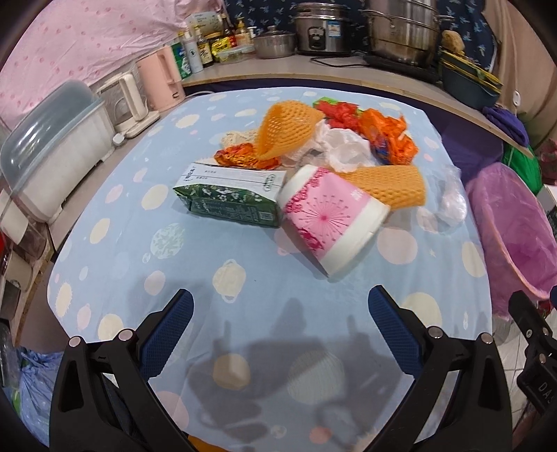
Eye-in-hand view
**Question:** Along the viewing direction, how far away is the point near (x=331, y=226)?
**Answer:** roughly 171 mm

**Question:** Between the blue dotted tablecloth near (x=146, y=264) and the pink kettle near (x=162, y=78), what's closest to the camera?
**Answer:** the blue dotted tablecloth

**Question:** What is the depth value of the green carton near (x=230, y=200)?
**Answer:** roughly 210 mm

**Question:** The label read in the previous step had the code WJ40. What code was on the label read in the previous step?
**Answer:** The code on the label was WJ40.

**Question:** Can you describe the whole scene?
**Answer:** A table with a light blue dotted cover holds a green carton, a pink patterned box, cardboard-coloured pieces and crumpled orange, red and white items. Behind it are metal pots and bottles on a counter, with a pink kettle and a white dish rack to the left and a pink tub to the right. Two dark gripper jaws with black-and-white square markers reach in from the bottom and right edges.

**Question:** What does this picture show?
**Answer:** A robot gripper's dark jaws reach over a table with a light blue dotted cover, where a green carton, a pink patterned box and some crumpled bags and other items are gathered.

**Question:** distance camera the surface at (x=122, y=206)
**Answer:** roughly 283 mm

